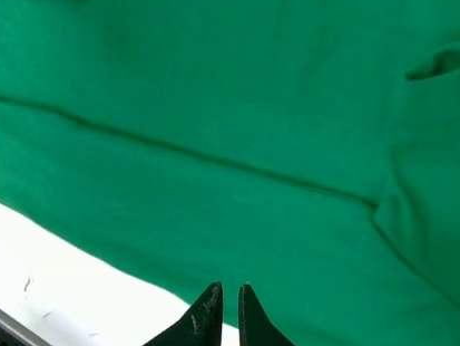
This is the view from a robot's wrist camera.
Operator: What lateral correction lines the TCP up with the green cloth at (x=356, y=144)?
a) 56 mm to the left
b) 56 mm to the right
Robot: b) 56 mm to the right
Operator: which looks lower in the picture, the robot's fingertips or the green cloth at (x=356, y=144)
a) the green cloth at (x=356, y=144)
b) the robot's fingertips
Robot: b) the robot's fingertips
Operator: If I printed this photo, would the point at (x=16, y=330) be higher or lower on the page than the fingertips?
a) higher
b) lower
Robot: b) lower
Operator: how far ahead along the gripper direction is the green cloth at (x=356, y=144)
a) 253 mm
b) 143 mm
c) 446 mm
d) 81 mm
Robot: d) 81 mm
